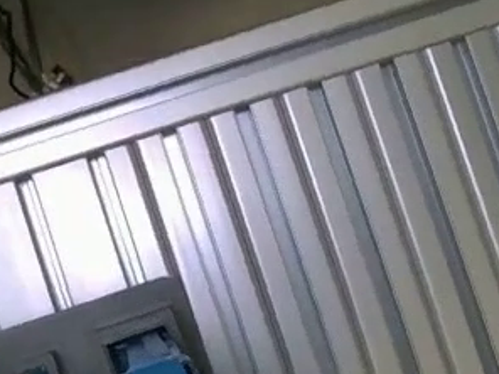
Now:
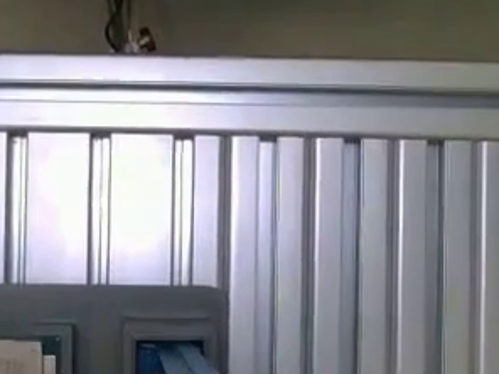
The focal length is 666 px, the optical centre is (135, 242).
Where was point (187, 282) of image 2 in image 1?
[142, 280]
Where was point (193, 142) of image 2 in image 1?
[105, 158]
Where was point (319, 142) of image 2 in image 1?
[213, 120]
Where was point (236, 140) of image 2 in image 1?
[142, 143]
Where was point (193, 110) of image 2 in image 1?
[94, 130]
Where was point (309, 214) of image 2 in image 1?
[227, 186]
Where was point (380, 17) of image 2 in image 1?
out of view
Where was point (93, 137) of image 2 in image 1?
[18, 183]
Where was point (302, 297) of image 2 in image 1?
[246, 259]
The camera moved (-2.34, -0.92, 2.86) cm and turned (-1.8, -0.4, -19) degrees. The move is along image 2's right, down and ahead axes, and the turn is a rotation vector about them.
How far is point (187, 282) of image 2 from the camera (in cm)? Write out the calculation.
In image 1: (142, 280)
Lens distortion: small
Without the rotation = (142, 280) rotated by (1.8, 0.4, 19) degrees = (137, 260)
Shift in x = 137 - 187 = -50 px
Pixels from centre = 137 - 135 = 2 px
Depth = (focal length * move right - pixels from centre * move ahead) / shift = (666 * (-2.34) - 2 * 2.86) / (-50) = (-1558.44 - 5.72) / (-50) = -1564.16 / (-50) = 31.3 cm
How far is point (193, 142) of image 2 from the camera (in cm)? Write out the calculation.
In image 1: (105, 158)
Lens distortion: small
Without the rotation = (105, 158) rotated by (1.8, 0.4, 19) degrees = (142, 133)
Shift in x = 142 - 193 = -51 px
Pixels from centre = 142 - 135 = 7 px
Depth = (focal length * move right - pixels from centre * move ahead) / shift = (666 * (-2.34) - 7 * 2.86) / (-51) = (-1558.44 - 20.02) / (-51) = -1578.46 / (-51) = 31.0 cm
